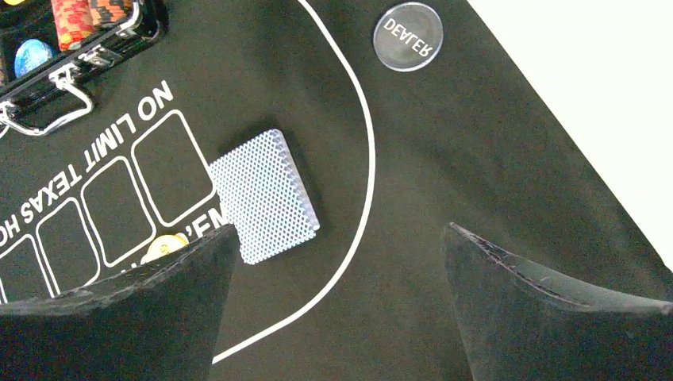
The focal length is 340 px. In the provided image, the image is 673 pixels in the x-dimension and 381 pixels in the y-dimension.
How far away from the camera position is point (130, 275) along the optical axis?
3.57 inches

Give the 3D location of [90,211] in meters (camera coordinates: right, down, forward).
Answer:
(-0.255, 0.021, 0.347)

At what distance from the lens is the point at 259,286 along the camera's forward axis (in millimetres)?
284

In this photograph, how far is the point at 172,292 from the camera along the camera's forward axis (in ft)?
0.31

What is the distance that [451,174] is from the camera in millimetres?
240

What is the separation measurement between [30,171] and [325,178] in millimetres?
353

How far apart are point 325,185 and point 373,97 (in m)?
0.08

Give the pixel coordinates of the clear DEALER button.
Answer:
(406, 36)

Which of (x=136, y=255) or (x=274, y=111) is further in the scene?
(x=136, y=255)

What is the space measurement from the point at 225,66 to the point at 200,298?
24.8 cm

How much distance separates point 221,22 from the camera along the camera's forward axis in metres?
0.31

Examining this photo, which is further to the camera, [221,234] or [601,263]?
[601,263]

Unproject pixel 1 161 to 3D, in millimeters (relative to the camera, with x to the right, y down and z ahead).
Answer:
(-393, -34, 394)

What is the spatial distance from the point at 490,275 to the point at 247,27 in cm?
28.9

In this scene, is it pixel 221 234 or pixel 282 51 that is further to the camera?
pixel 282 51

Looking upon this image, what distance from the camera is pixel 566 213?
216 millimetres

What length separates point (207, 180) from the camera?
0.30 m

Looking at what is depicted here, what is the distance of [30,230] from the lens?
375mm
